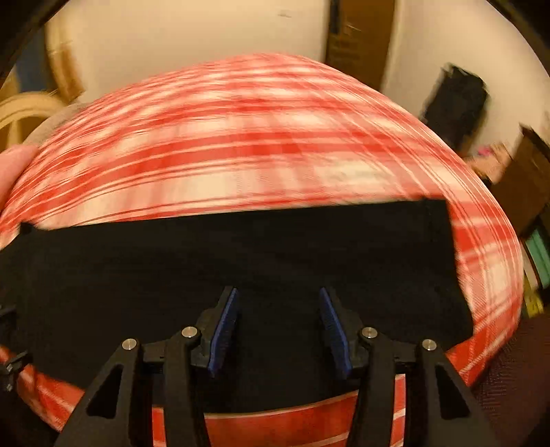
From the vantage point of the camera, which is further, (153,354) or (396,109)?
(396,109)

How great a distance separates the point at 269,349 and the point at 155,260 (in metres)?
0.121

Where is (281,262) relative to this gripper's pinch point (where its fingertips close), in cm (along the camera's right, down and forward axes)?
(0.2, -1.6, 3.3)

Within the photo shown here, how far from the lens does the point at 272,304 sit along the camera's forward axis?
0.143m

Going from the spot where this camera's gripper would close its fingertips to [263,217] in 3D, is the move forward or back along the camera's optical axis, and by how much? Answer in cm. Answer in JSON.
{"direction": "forward", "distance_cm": 5.8}

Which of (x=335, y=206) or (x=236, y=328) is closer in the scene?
(x=236, y=328)

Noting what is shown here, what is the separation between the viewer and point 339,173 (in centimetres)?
22.6

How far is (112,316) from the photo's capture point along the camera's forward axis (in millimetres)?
130

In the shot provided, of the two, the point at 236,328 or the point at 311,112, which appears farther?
the point at 311,112

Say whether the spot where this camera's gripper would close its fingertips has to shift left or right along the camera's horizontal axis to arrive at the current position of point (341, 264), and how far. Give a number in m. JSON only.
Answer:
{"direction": "right", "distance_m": 0.050}

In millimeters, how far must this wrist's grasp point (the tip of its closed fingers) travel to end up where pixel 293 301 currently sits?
20

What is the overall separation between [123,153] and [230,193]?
0.251 meters

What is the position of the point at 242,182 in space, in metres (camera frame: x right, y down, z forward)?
(-0.036, -0.056, 0.216)

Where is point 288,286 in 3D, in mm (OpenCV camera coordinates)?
(9, 37, 151)

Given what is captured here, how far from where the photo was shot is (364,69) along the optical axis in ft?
5.011

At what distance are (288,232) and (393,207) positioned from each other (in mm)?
116

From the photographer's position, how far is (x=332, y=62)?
145.0 cm

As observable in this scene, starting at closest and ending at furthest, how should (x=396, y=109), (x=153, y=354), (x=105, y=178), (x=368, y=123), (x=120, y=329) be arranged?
(x=153, y=354)
(x=120, y=329)
(x=105, y=178)
(x=368, y=123)
(x=396, y=109)

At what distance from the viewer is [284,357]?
12.2cm

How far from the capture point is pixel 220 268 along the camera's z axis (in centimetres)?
15.9

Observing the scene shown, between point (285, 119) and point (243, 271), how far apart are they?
0.897ft

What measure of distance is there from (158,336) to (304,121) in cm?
34.7

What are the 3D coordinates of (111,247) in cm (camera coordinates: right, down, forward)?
(-17.1, 1.2, 16.7)

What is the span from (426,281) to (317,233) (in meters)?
0.110

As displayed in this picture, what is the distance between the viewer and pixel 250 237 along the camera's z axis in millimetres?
175

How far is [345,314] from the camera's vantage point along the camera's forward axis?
0.305ft

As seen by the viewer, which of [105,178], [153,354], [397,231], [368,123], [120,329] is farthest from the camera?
[368,123]
